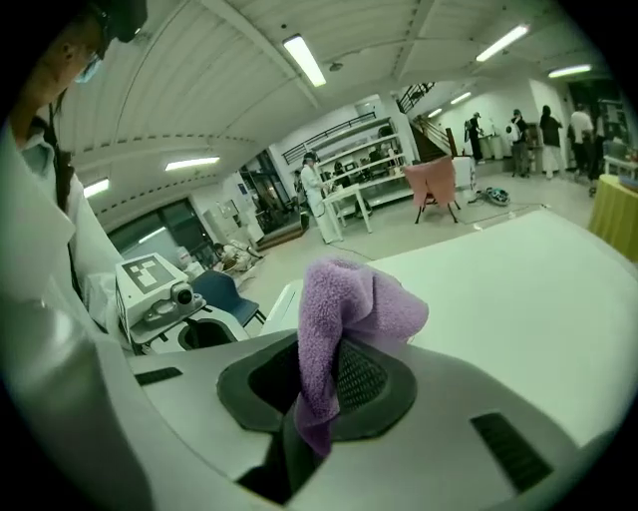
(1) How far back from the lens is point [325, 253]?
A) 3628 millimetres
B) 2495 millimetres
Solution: B) 2495 millimetres
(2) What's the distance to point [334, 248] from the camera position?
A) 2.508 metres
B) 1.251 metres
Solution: A) 2.508 metres
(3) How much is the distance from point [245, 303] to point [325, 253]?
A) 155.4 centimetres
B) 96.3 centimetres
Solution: A) 155.4 centimetres
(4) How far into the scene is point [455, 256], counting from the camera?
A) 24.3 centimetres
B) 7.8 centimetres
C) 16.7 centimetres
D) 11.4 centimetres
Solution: A) 24.3 centimetres
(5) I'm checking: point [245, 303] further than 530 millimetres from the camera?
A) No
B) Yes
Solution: B) Yes
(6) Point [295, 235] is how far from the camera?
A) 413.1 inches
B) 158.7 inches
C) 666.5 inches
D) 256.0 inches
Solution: B) 158.7 inches
